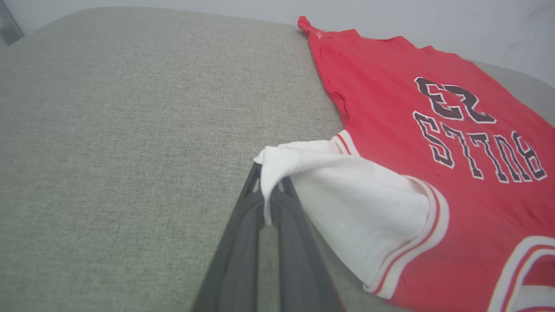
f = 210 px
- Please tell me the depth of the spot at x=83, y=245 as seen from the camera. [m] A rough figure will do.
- about 0.13 m
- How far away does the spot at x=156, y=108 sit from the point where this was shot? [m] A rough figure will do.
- about 0.19 m
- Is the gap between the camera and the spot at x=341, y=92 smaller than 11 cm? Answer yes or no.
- no
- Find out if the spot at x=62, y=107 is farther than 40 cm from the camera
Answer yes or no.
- no
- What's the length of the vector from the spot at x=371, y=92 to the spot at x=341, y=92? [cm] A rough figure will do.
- about 5 cm
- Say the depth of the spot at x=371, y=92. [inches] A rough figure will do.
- about 10 in
